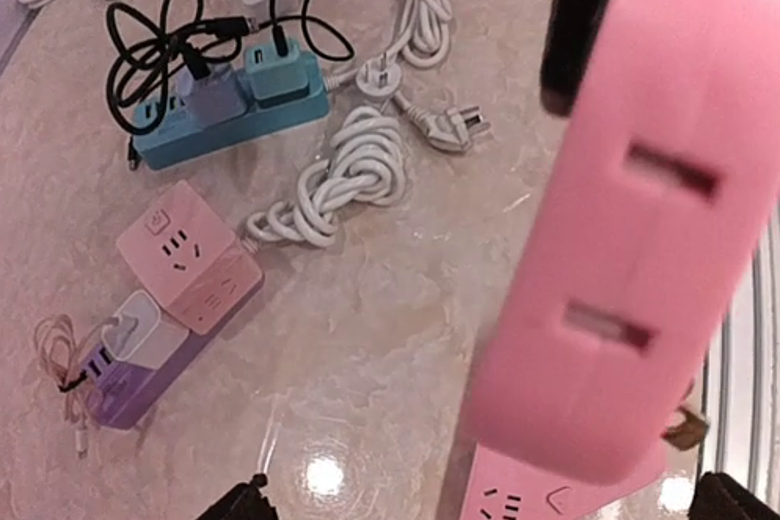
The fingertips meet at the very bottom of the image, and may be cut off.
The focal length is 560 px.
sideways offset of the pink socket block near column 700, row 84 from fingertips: Right by 1.4 cm.
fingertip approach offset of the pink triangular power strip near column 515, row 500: 14.0 cm.
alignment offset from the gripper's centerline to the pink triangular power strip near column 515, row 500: Right by 2.4 cm / down by 18.3 cm.
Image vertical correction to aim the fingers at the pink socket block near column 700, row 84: Up.
